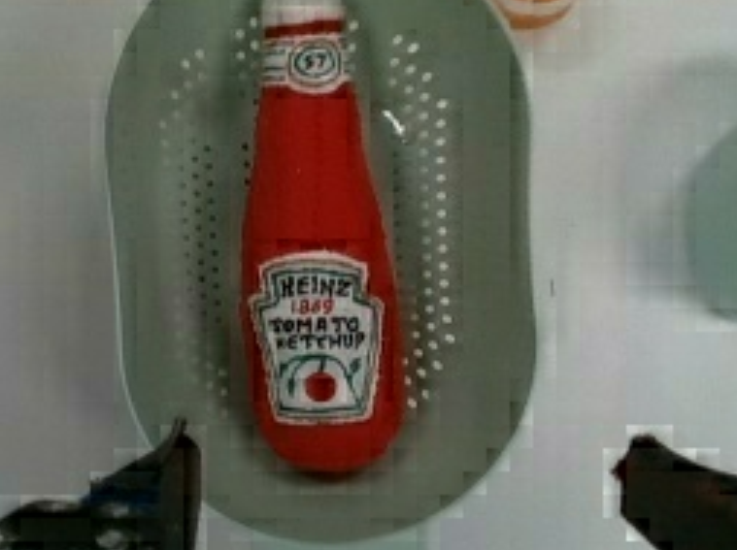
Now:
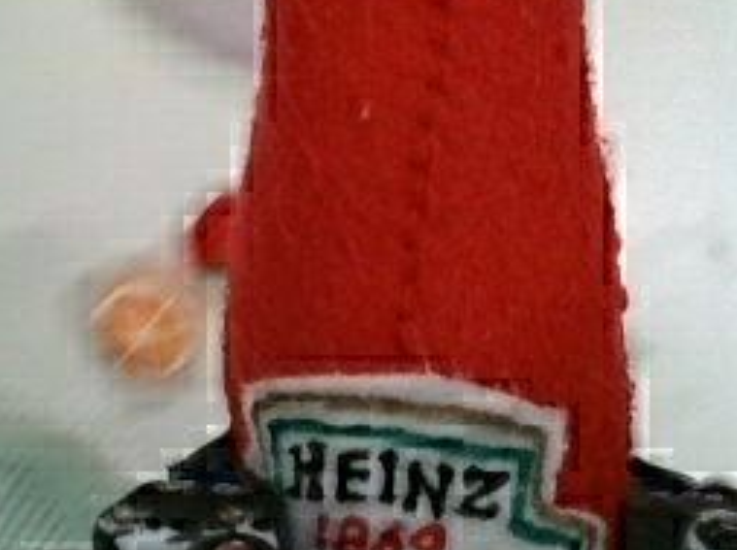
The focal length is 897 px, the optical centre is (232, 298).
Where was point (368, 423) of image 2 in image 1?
moved
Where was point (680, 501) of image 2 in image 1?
on the gripper
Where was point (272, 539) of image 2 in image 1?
on the gripper
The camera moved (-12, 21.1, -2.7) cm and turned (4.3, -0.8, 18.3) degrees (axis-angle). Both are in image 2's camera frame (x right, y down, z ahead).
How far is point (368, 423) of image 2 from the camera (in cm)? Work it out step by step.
Match in image 1: it moved, so can't triangulate
Estimated depth ≈ 11.3 cm
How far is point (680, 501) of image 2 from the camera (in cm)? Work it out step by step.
Match in image 1: it moves with the camera, so can't triangulate
Estimated depth ≈ 12.8 cm
